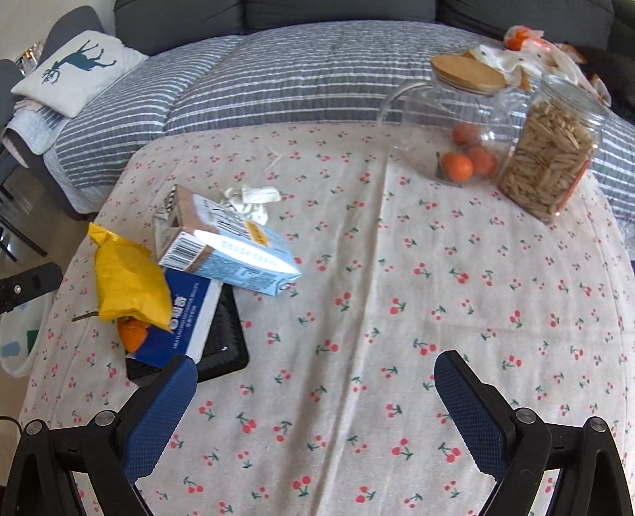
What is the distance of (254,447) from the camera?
7.12 inches

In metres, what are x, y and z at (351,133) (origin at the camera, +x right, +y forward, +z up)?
(0.044, 0.349, 0.173)

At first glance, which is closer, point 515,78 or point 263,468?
point 263,468

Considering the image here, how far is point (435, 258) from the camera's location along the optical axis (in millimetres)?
246

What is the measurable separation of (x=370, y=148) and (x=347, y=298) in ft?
0.656

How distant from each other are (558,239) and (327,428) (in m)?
0.304

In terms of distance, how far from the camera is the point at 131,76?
59.5 centimetres

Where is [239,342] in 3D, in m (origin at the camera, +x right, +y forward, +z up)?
(-0.062, 0.216, -0.060)

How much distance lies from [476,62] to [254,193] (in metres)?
0.280

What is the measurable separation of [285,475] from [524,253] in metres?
0.291

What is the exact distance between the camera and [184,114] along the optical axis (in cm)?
42.4

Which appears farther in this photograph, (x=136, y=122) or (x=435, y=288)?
(x=136, y=122)

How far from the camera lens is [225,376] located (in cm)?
21.3

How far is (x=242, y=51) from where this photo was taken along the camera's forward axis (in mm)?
530

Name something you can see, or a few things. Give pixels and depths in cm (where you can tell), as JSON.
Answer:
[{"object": "deer pillow", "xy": [75, 67]}, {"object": "cherry-print cloth", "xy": [397, 278], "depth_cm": 24.0}, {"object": "striped cover", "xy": [277, 79], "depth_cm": 38.9}]

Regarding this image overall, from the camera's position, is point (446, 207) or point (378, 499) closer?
point (378, 499)

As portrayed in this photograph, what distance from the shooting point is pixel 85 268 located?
298mm

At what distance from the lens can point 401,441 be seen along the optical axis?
170 mm
